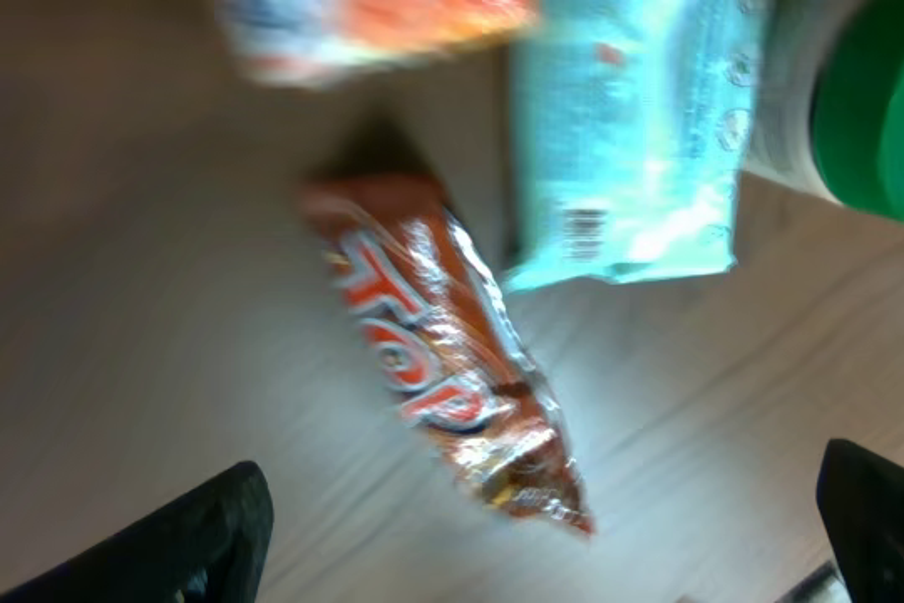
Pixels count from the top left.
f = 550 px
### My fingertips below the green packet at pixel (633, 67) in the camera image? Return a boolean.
True

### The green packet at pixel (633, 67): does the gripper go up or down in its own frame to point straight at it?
Up

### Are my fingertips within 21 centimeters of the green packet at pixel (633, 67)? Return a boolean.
True

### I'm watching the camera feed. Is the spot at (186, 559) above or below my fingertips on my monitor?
Below

